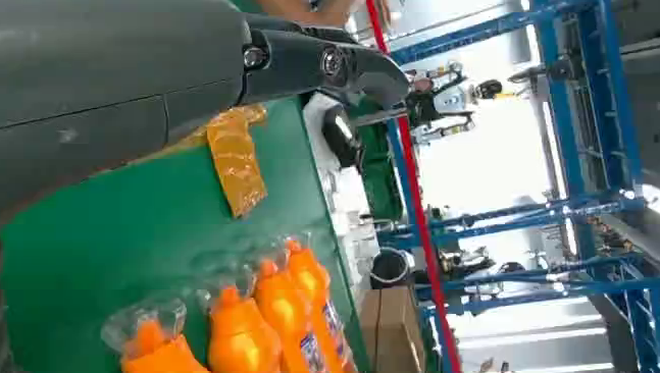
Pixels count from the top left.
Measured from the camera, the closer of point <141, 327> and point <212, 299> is point <141, 327>.
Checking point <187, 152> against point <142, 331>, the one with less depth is point <142, 331>.
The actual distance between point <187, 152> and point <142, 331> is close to 9 inches.
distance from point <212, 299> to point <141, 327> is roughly 5 inches
